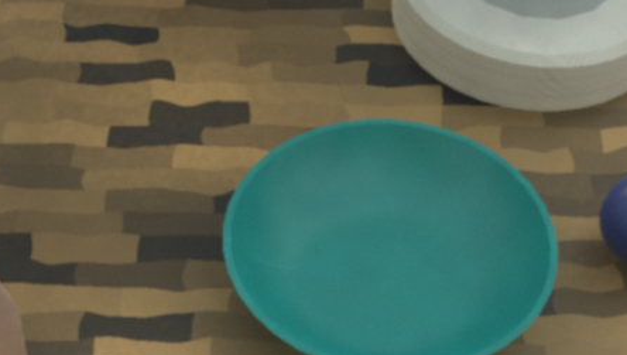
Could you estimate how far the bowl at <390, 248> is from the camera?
The bowl at <390, 248> appears at a camera distance of 641 mm.
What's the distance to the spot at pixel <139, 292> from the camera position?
The range from the camera to the spot at pixel <139, 292> is 625 mm.
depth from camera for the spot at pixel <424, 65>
The depth of the spot at pixel <424, 65> is 715 mm.
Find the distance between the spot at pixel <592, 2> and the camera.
Seen from the camera, the spot at pixel <592, 2> lies at a depth of 697 mm.
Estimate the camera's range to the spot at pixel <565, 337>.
The depth at the spot at pixel <565, 337> is 618 mm.
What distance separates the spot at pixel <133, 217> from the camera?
The spot at pixel <133, 217> appears at a camera distance of 653 mm.
